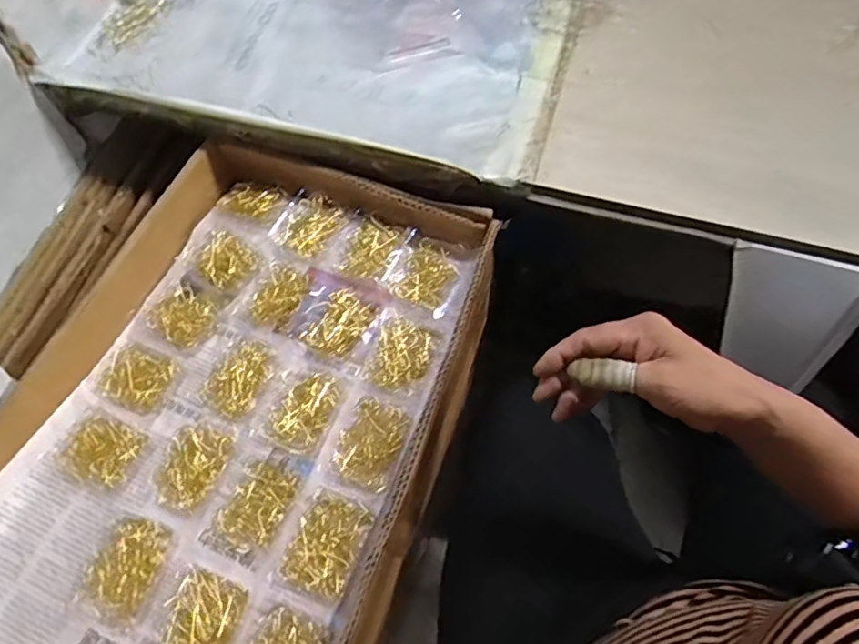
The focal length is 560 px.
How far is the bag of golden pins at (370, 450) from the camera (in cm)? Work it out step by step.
Endpoints: (387, 404), (351, 484)
Actual span ≈ 7.2 cm
Apparent span = √((387 − 351)² + (484 − 404)²) = 88 px
Depth = focal length × actual span ÷ apparent span = 560 × 7.2 ÷ 88 = 45.8 cm
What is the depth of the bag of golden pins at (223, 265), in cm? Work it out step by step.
Endpoints: (212, 234), (254, 273)
Actual span ≈ 5.5 cm
Apparent span = √((254 − 212)² + (273 − 234)²) = 57 px
Depth = focal length × actual span ÷ apparent span = 560 × 5.5 ÷ 57 = 54.0 cm
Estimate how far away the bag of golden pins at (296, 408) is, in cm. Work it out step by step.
Endpoints: (325, 372), (283, 448)
Actual span ≈ 7.5 cm
Apparent span = √((325 − 283)² + (448 − 372)²) = 87 px
Depth = focal length × actual span ÷ apparent span = 560 × 7.5 ÷ 87 = 48.3 cm
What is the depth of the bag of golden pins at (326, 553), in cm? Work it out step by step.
Endpoints: (347, 499), (304, 591)
Actual span ≈ 7.7 cm
Apparent span = √((347 − 304)² + (591 − 499)²) = 102 px
Depth = focal length × actual span ÷ apparent span = 560 × 7.7 ÷ 102 = 42.3 cm
